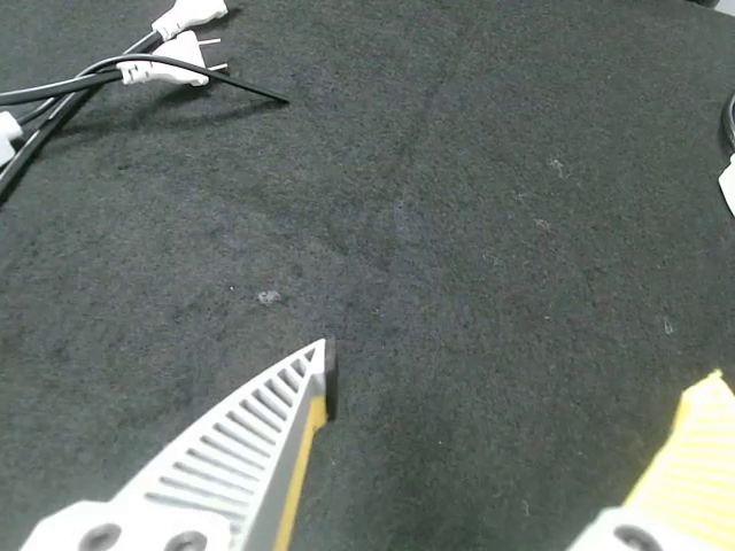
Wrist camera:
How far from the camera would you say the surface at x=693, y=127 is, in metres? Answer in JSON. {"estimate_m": 0.27}
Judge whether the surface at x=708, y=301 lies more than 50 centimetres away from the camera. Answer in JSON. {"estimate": false}
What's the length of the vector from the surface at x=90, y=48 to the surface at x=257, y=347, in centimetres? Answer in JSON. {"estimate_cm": 18}
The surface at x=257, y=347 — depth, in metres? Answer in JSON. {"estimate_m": 0.19}
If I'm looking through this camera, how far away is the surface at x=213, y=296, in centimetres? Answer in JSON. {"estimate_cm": 20}
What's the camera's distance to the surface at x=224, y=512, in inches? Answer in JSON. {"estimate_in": 3}
